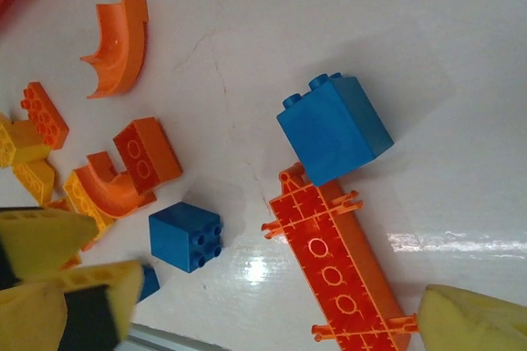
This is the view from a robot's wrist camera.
Is the sign of range_to(the blue block located at (333, 127)) minus range_to(the curved orange brick located at (118, 58)) positive or negative? Answer: negative
In top-left-origin pixel coordinates, is the y of the curved orange brick located at (118, 58) minus the y of the blue brick located at (150, 279) negative or positive? Answer: negative
To swap the blue brick located at (150, 279) and the long orange studded lego located at (369, 326), which way should someone at the camera slide the blue brick located at (150, 279), left or right? Answer: right
Which direction word would mislead someone about where the blue block located at (333, 127) is relative to the curved orange brick located at (118, 58), right or left? Answer: left
In which direction, rightward or leftward from the camera, would a sideways sweep of the blue block located at (333, 127) bring it into contact with the blue brick located at (150, 279)? Answer: leftward
